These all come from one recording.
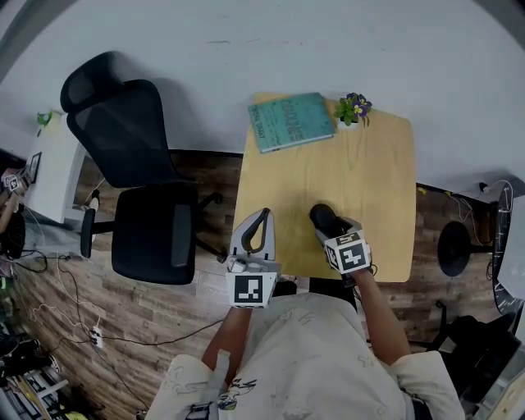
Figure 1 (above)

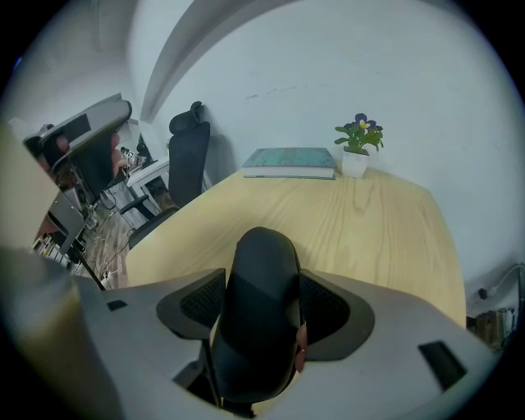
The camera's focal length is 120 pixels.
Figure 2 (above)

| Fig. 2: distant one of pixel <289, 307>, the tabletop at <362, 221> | the tabletop at <362, 221> |
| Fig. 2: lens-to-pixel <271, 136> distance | 19.3 inches |
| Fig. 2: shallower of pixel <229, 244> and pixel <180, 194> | pixel <229, 244> |
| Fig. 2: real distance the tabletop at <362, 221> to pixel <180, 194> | 40.1 inches |
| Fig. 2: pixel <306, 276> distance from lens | 3.6 inches |
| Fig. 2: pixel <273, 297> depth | 3.6 inches |
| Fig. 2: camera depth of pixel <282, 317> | 3.2 inches |
